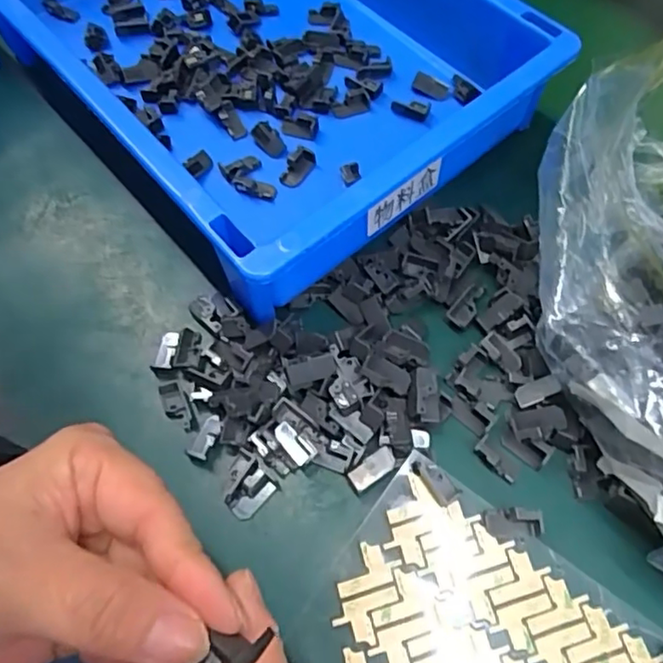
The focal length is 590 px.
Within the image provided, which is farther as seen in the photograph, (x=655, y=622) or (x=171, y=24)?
(x=171, y=24)

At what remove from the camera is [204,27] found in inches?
14.60

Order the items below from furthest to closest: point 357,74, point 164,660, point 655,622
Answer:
point 357,74 → point 655,622 → point 164,660

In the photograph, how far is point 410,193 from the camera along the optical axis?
29.5 cm

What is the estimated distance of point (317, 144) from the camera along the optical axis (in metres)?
0.329

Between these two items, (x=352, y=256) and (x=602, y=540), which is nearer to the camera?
(x=602, y=540)

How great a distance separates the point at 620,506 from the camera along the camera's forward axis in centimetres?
25.2

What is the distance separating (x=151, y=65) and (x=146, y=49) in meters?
0.020

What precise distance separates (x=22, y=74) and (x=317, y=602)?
368 mm

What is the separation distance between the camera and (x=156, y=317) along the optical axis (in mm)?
303

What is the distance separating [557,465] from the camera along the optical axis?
0.262 metres

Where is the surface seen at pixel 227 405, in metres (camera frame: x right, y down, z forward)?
(-0.045, 0.031, 0.268)

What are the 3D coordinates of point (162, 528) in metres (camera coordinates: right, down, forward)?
(-0.048, 0.056, 0.181)

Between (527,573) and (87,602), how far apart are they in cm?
16.7

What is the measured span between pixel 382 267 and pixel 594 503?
14.5 centimetres

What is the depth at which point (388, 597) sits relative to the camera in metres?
0.243

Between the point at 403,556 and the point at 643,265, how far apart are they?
0.523ft

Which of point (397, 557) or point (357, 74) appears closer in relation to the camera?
point (397, 557)

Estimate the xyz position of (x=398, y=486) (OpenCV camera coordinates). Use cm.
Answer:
(2.9, 6.4, 25.6)

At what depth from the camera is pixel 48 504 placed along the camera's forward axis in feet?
0.598

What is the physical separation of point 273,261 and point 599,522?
174 mm

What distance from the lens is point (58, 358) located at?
0.298 m

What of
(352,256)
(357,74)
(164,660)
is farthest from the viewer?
(357,74)
